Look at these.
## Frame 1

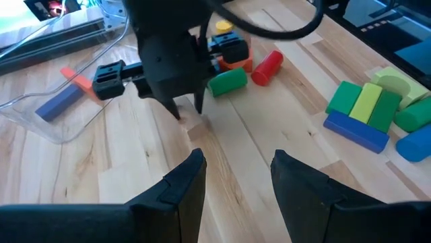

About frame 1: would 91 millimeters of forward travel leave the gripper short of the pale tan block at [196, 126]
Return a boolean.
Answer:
true
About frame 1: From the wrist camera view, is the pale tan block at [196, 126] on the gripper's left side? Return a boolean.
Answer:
true
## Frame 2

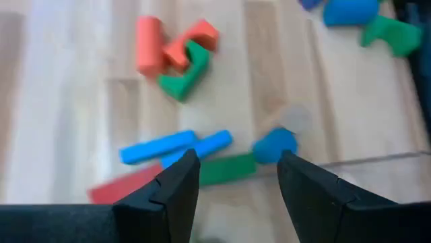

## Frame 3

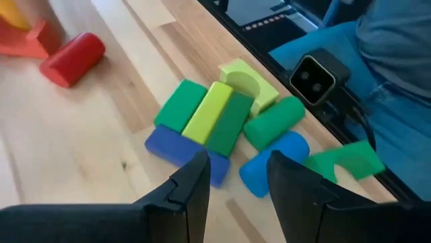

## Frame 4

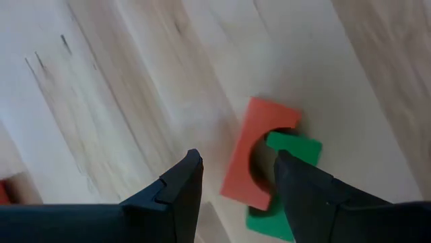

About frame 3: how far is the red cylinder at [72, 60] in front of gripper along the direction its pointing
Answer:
128 millimeters
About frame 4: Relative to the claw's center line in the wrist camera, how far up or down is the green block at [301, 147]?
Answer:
3 millimeters up
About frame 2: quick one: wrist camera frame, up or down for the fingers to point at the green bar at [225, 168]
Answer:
down
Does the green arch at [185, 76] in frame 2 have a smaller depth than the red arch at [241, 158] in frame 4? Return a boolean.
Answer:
false
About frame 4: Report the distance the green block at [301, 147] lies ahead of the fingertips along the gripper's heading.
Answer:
11 millimeters
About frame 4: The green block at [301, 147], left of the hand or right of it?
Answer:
right
